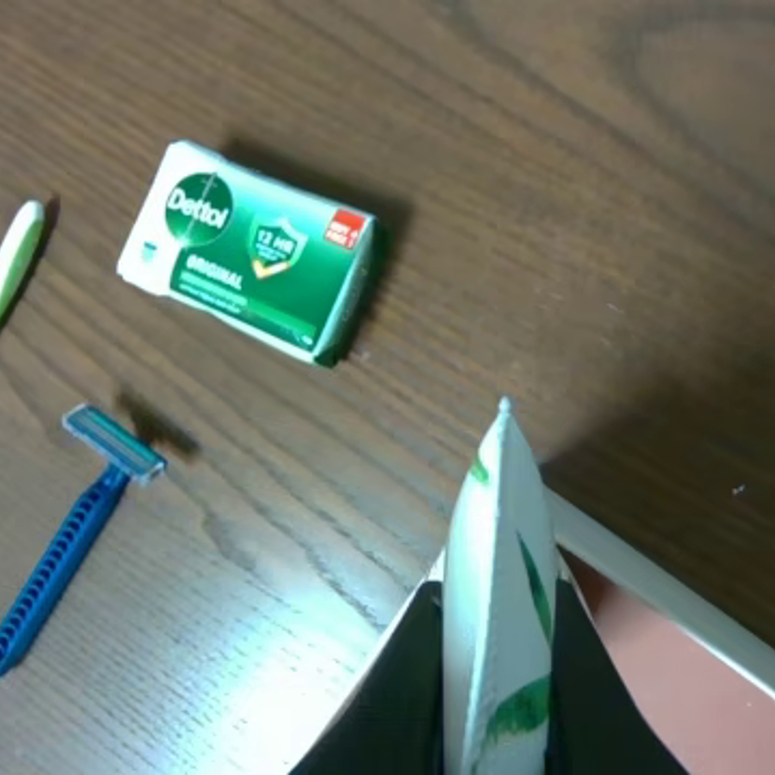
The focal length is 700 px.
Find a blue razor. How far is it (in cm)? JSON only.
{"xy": [136, 463], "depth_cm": 25.9}
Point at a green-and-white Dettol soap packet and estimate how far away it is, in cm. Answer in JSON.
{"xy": [250, 248], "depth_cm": 24.5}
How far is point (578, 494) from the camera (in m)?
0.248
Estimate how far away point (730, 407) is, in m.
0.243
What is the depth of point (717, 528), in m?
0.240
